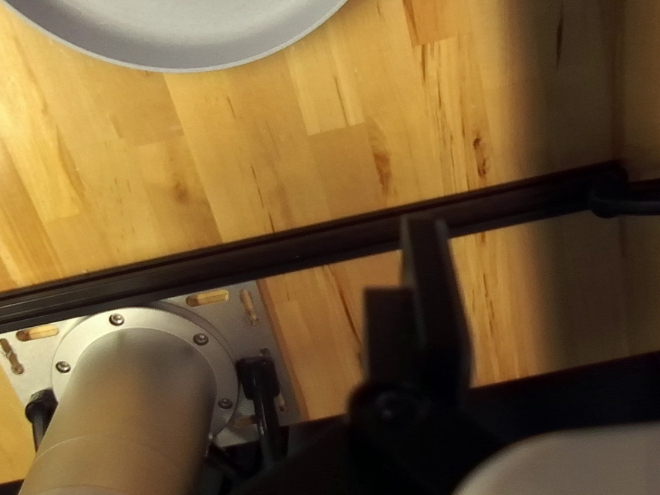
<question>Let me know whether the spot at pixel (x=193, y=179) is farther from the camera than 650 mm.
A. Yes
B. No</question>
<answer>B.</answer>
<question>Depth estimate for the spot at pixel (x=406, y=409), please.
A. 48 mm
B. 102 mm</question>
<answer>B.</answer>
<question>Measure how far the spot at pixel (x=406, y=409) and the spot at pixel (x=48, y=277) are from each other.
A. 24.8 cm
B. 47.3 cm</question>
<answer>B.</answer>
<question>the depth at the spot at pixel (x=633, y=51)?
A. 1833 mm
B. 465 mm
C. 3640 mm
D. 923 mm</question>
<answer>B.</answer>
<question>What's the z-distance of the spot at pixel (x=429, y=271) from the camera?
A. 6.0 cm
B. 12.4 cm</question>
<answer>B.</answer>
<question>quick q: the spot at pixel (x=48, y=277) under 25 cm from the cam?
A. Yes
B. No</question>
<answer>B.</answer>
